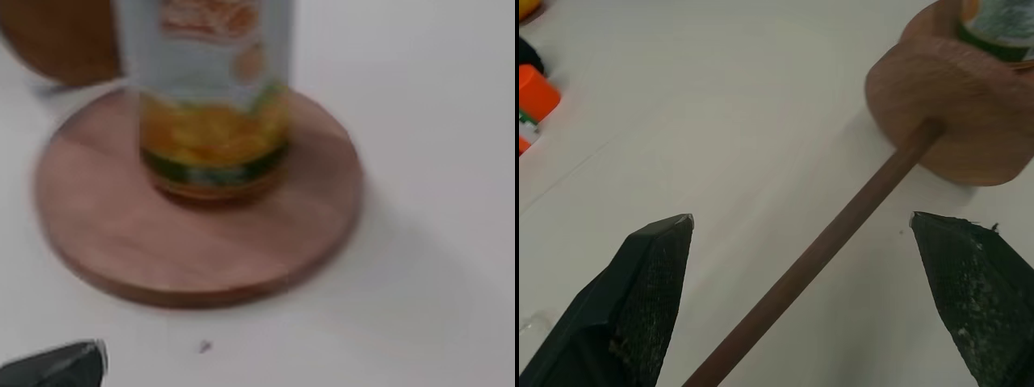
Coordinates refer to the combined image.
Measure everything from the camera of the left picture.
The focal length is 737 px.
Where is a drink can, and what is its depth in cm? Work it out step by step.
Location: (203, 32)
Edges: (118, 29), (292, 29)
Size in the image = 292 - 118 = 174 px
Physical size ≈ 6.2 cm
Distance = focal length × physical size / size in the image = 737 × 6.2 / 174 = 26.3 cm
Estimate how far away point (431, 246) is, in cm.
31.7
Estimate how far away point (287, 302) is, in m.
0.294
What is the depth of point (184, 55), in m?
0.252
